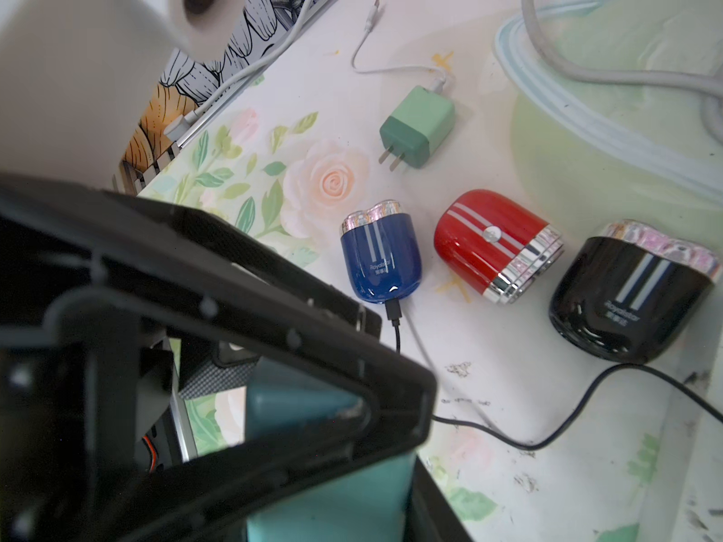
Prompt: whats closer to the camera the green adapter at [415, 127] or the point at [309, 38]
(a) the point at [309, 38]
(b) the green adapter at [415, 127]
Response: b

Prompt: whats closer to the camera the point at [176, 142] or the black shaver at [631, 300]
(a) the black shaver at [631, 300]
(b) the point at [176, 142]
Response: a

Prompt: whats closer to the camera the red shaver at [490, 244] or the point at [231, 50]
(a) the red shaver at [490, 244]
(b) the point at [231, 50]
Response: a

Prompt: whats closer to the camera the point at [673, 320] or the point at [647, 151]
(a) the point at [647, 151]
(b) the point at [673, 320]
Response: b

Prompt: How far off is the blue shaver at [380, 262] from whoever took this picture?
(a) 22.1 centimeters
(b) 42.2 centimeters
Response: a

